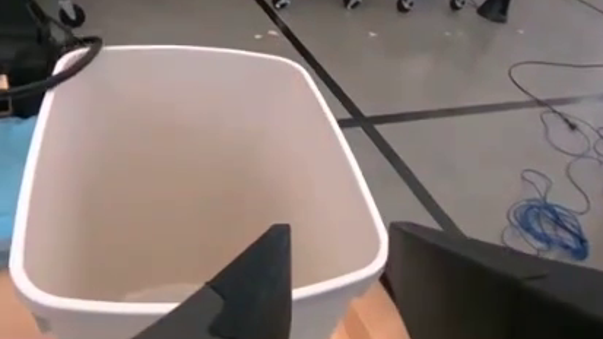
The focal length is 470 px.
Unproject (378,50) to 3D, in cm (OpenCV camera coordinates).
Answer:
(47.7, -73.8, 291.7)

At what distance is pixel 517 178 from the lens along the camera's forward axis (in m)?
2.184

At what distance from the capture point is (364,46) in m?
2.930

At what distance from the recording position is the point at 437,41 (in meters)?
3.181

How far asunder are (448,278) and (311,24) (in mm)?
3097

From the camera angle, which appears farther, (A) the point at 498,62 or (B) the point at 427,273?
(A) the point at 498,62

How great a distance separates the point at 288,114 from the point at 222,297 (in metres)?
0.285

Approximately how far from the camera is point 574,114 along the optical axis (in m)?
2.785

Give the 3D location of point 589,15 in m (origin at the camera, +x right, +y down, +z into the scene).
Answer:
(2.555, -1.371, 4.176)

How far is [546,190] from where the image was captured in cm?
216.1

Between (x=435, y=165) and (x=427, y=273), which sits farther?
(x=435, y=165)

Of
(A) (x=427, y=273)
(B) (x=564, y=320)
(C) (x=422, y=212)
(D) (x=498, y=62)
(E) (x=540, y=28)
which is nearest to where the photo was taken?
(B) (x=564, y=320)

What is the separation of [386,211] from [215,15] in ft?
5.595

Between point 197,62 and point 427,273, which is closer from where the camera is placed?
point 427,273

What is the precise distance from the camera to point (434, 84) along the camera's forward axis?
272.9cm

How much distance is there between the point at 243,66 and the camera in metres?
0.353

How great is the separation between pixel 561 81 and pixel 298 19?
5.804ft

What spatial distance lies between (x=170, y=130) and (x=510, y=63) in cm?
322.1

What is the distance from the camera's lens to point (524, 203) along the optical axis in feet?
6.770

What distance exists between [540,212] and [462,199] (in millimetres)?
357

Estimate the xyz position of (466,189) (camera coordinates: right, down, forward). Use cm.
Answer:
(71.2, 8.4, 205.4)

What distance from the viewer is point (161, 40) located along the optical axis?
249.2 centimetres

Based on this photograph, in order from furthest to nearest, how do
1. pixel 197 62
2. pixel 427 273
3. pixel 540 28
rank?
1. pixel 540 28
2. pixel 197 62
3. pixel 427 273
